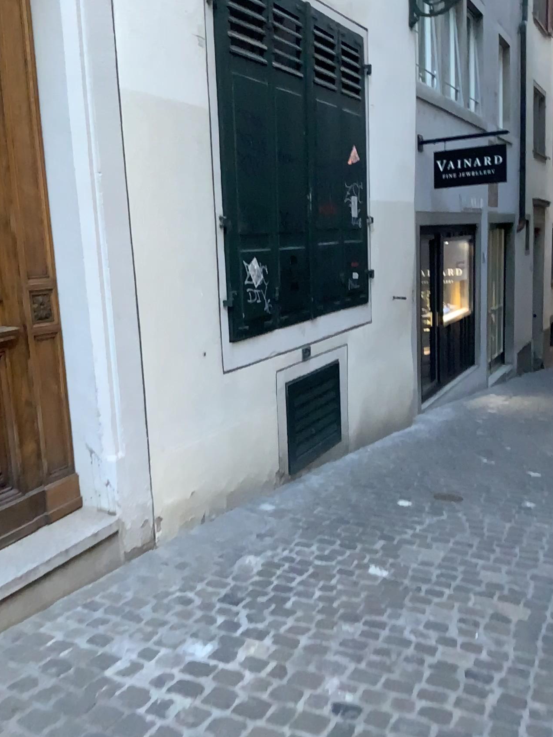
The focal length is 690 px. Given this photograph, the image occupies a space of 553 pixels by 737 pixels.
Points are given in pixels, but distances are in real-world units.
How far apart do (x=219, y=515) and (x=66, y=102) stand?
2.23m

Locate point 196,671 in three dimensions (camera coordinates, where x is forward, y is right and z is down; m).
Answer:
(2.31, -0.27, 1.01)

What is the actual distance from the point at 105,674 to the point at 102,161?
199 centimetres

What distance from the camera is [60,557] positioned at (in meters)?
2.74

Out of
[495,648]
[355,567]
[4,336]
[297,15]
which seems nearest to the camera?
[495,648]

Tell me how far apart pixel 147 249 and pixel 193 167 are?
1.80 feet

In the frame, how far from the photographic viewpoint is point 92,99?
283cm

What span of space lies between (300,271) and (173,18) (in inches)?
69.7

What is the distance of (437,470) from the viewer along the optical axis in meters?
5.01

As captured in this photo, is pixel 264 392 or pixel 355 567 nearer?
pixel 355 567

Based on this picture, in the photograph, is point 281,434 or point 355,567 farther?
point 281,434

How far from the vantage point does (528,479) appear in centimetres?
481

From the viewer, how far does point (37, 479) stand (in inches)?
116

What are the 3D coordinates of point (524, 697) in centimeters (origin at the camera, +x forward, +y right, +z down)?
(224, 79, 105)

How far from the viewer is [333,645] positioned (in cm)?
250

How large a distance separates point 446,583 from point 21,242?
7.66 ft

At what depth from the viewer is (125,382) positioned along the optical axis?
307 centimetres

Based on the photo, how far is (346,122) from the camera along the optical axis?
496 cm

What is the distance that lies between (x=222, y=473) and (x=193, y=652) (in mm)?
1459

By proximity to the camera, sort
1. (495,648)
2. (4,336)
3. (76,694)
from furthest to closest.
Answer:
(4,336), (495,648), (76,694)

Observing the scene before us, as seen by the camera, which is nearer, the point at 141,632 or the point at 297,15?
the point at 141,632

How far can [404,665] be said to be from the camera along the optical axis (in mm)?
2393

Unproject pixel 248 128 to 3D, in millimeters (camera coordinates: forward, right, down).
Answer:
(3799, -154, -1320)
